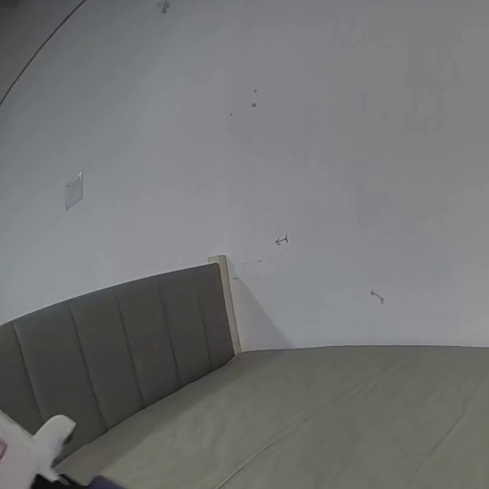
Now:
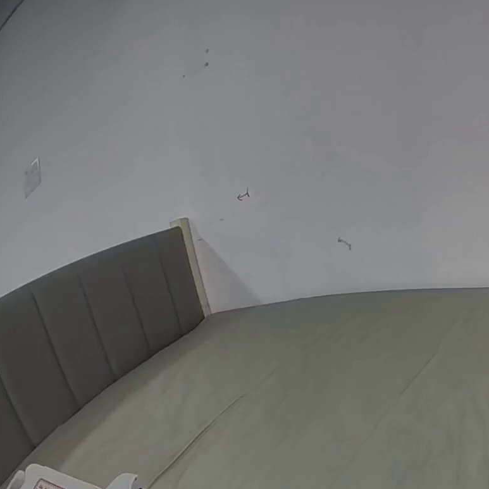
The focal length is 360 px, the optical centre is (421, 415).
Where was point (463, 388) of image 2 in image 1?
out of view
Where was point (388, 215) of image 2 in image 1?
[420, 272]
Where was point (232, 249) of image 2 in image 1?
[267, 291]
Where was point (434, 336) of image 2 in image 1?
[462, 396]
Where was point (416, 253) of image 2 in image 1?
[445, 311]
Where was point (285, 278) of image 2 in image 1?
[316, 325]
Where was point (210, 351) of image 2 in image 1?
[242, 391]
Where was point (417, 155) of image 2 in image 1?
[451, 216]
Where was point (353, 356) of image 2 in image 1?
[384, 411]
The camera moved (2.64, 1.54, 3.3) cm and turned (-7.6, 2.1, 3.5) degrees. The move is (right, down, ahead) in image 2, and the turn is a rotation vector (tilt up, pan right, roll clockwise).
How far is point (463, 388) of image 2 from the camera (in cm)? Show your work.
In image 1: out of view, so can't triangulate
Estimated depth ≈ 54.0 cm
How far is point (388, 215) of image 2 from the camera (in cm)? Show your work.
In image 1: (420, 272)
Lens distortion: too large to triangulate
Estimated depth ≈ 97.8 cm
